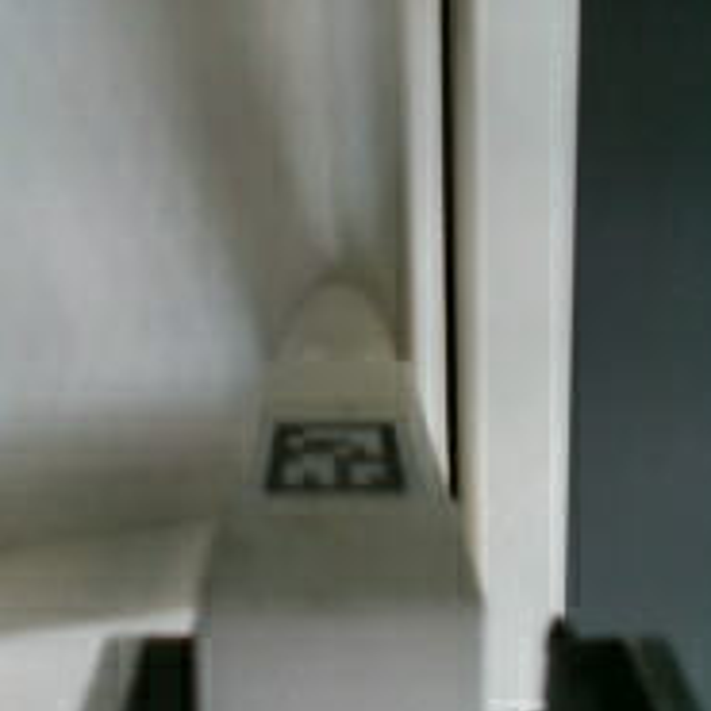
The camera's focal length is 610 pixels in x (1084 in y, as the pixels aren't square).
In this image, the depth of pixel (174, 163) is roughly 15 cm.
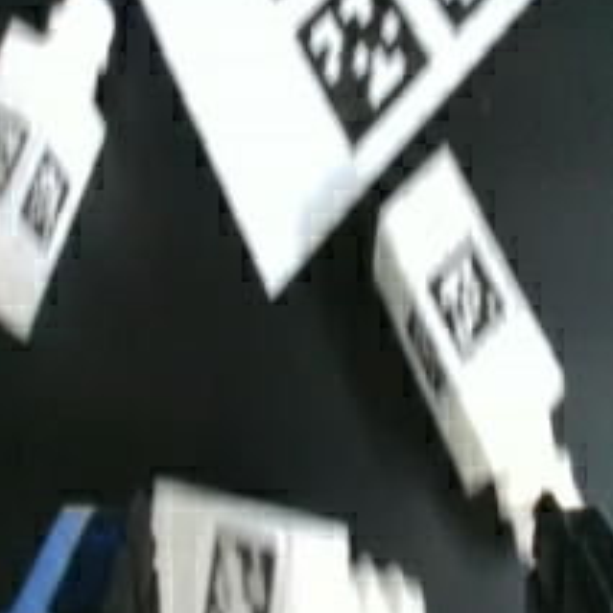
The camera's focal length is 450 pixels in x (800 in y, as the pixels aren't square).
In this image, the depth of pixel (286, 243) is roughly 20 cm.
